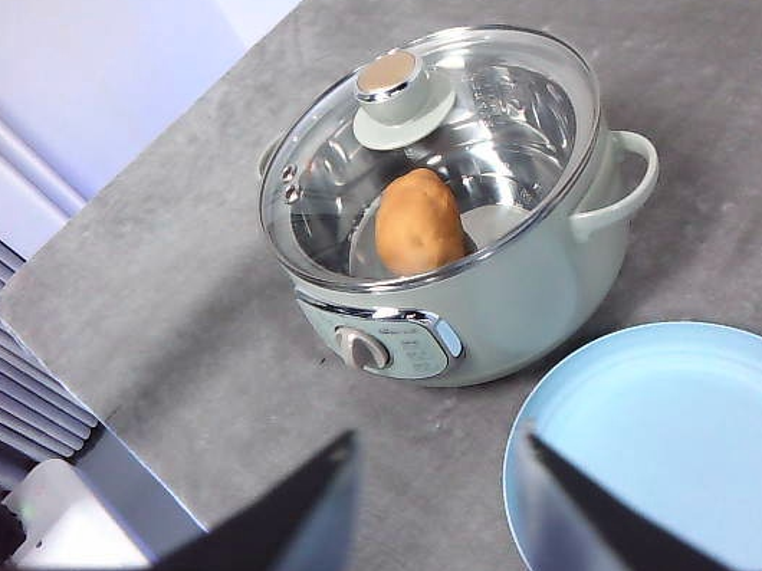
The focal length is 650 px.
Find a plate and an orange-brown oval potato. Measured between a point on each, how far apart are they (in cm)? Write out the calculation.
Plate: at (703, 423), depth ~ 39.9 cm
Orange-brown oval potato: at (419, 226), depth ~ 44.5 cm
Offset in the image plane ~ 21.8 cm
Depth offset = 44.5 - 39.9 = 4.6 cm
Straight-line distance = sqrt(offset in the image plane**2 + depth offset**2) = sqrt(21.8**2 + 4.6**2) = 22.3 cm
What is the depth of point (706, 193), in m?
0.50
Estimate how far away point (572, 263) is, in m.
0.40
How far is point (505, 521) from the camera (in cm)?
41.3
